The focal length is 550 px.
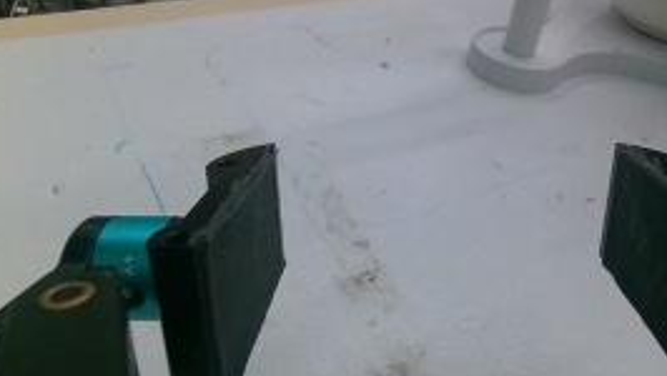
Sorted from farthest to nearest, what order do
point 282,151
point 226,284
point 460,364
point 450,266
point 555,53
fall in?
point 555,53 → point 282,151 → point 450,266 → point 460,364 → point 226,284

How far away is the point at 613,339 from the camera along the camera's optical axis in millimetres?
182

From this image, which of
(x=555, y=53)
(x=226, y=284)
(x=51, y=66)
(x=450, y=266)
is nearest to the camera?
(x=226, y=284)

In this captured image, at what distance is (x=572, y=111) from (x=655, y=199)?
0.759 feet

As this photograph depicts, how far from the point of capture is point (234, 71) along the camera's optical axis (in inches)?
12.01

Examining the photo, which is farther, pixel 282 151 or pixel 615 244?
pixel 282 151

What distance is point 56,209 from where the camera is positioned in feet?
0.719

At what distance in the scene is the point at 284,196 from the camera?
23.0cm

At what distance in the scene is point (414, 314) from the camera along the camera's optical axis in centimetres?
18.7

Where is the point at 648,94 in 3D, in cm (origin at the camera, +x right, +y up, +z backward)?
(19.5, 5.8, -31.6)

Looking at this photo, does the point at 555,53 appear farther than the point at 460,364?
Yes

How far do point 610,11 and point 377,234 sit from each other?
0.288m

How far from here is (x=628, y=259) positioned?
0.093 meters

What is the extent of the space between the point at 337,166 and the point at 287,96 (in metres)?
0.061

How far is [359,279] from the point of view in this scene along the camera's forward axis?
19.9 centimetres

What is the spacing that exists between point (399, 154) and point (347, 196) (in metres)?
0.040

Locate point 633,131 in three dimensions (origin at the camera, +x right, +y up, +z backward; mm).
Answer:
(165, 31, -282)

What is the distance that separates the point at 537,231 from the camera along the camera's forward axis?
0.220 metres

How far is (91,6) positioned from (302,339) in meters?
1.739

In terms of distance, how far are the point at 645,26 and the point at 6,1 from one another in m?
1.439

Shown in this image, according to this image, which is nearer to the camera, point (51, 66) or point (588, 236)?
point (588, 236)

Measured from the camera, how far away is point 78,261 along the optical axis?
8.4 cm

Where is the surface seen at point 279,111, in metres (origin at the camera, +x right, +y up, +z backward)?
(-0.026, 0.038, -0.278)
